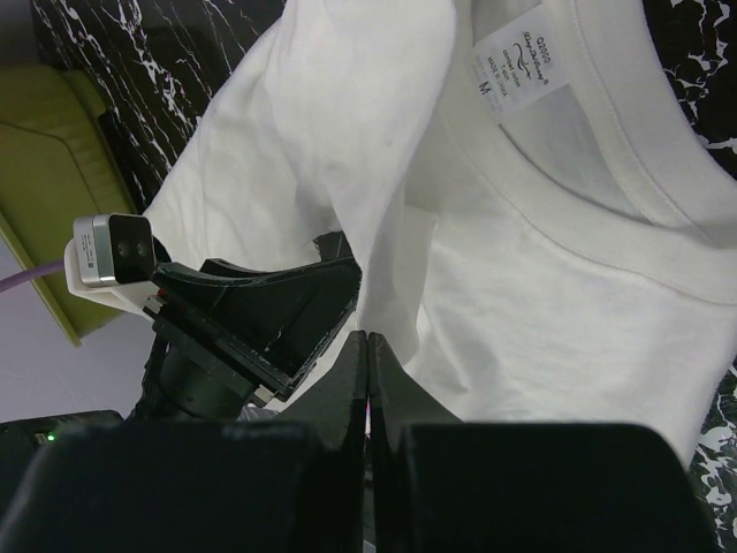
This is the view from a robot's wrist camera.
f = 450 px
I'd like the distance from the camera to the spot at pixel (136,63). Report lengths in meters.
0.438

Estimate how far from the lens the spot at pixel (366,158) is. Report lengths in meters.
0.236

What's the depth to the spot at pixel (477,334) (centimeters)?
26.2

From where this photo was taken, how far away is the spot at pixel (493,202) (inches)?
8.4

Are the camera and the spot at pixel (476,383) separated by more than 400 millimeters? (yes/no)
No.

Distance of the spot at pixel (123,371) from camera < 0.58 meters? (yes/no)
No.

